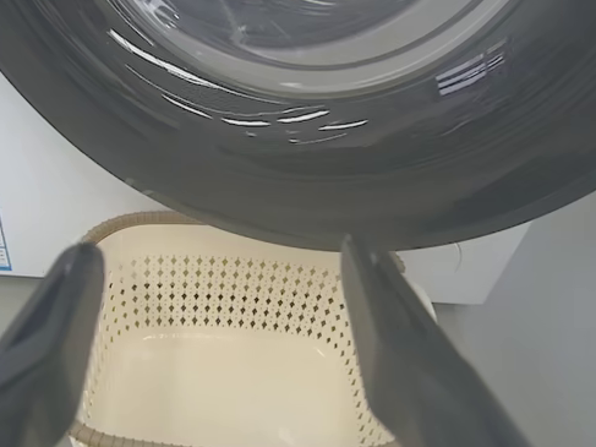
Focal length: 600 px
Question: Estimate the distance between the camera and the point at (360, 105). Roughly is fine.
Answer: Approximately 397 millimetres

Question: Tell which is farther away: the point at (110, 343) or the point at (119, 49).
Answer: The point at (110, 343)

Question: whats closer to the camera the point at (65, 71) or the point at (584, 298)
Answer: The point at (65, 71)

